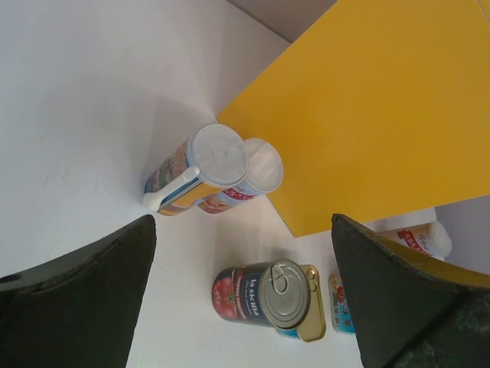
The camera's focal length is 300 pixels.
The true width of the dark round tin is 0.065 m.
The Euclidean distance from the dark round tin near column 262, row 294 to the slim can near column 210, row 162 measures 0.150 m.
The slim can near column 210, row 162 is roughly 0.057 m across.
